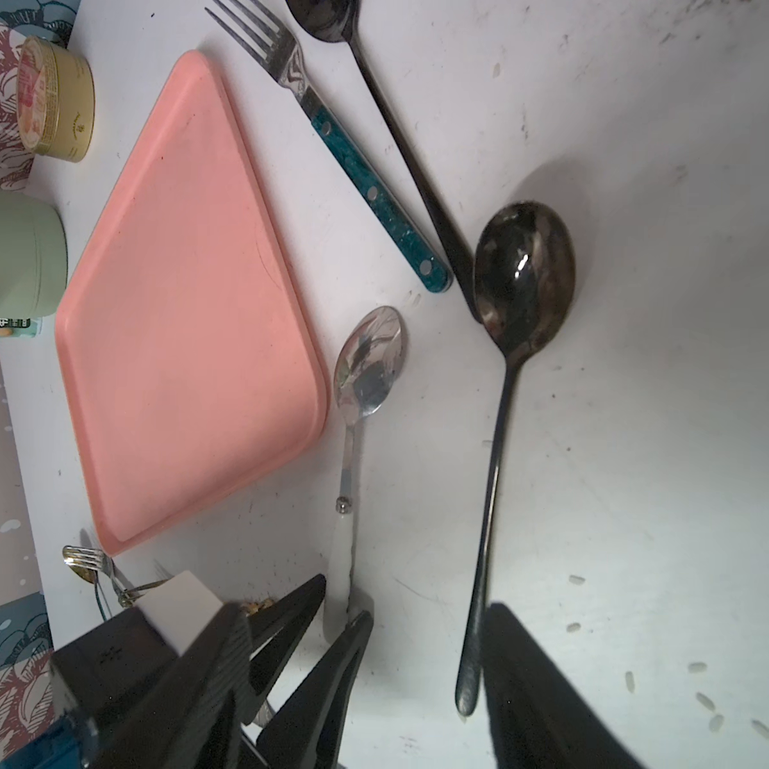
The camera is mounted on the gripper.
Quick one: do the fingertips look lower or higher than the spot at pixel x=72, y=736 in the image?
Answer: higher
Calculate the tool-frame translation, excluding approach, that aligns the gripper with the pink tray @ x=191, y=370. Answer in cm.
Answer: left 13.6 centimeters and down 5.7 centimeters
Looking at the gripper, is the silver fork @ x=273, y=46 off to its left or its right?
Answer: left
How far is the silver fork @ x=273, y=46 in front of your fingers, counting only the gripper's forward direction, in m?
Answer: 0.247 meters
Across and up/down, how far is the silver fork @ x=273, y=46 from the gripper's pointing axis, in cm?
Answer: left 5.5 centimeters and up 13.9 centimeters
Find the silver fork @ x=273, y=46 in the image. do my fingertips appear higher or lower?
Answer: lower
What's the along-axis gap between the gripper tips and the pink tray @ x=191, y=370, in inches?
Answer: 9.6 inches
